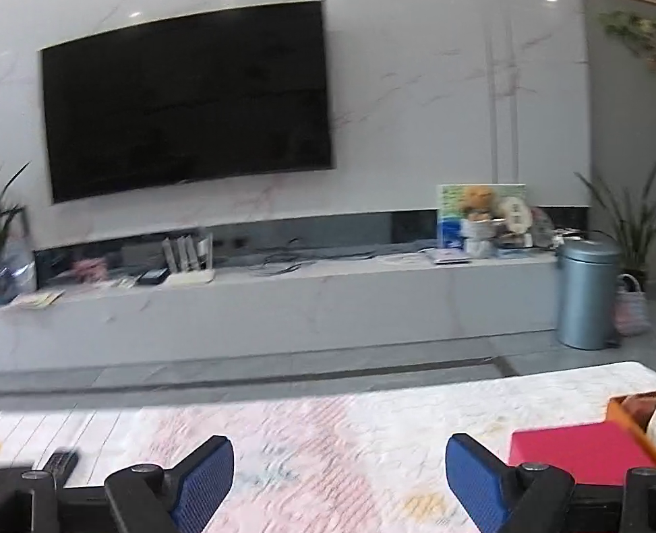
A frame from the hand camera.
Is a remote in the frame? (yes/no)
yes
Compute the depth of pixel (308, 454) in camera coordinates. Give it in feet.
approx. 2.0 feet
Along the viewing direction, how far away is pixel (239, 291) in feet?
approx. 6.2 feet
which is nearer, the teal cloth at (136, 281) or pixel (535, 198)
No teal cloth in view, so I can't say.
